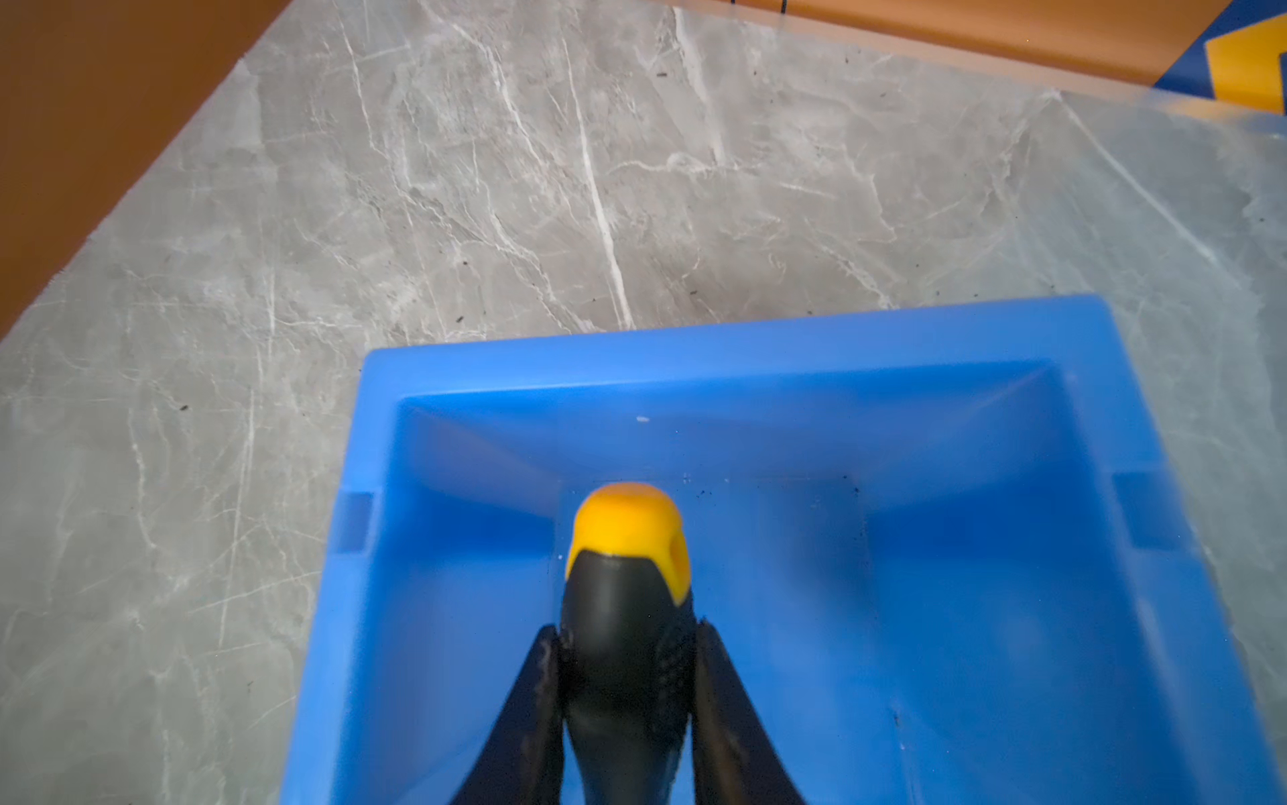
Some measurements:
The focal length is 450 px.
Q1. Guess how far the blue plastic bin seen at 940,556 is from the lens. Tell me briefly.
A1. About 0.124 m.

